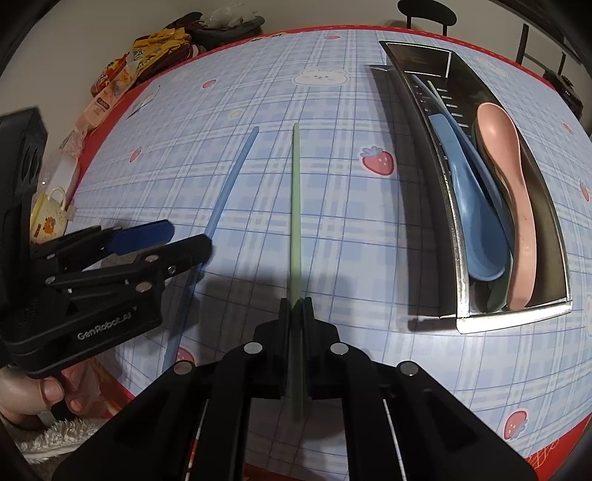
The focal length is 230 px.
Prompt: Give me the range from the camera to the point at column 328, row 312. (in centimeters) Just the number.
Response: 12.8

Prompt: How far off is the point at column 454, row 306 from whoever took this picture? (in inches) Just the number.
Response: 3.2

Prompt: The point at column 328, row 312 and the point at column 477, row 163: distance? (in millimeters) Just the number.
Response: 144

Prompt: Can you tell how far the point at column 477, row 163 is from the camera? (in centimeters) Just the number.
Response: 11.1

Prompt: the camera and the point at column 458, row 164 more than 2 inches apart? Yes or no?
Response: yes

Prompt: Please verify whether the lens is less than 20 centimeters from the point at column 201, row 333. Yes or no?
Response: yes

